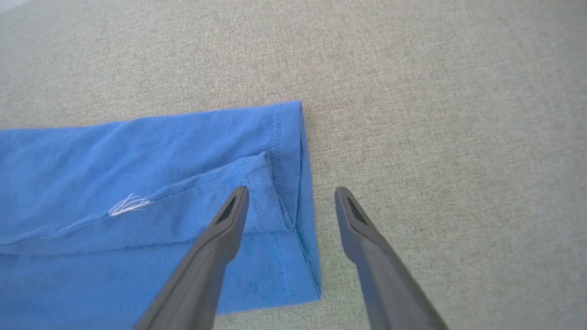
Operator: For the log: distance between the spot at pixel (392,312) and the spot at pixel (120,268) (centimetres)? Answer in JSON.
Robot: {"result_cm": 17.5}
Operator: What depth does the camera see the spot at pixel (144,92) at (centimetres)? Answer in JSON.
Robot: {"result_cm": 17.5}
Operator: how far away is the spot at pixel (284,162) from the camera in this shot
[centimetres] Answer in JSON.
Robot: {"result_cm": 14.2}
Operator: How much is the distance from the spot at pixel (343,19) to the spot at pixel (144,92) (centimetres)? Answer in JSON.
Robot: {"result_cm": 16.5}
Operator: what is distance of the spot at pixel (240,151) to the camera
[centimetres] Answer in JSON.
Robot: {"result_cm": 14.4}
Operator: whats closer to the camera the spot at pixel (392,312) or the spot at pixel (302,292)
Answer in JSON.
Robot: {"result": "spot at pixel (392,312)"}
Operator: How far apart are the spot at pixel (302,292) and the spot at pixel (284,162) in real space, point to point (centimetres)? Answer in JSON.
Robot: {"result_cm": 7.8}
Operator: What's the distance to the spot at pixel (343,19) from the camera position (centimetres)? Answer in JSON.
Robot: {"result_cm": 17.3}
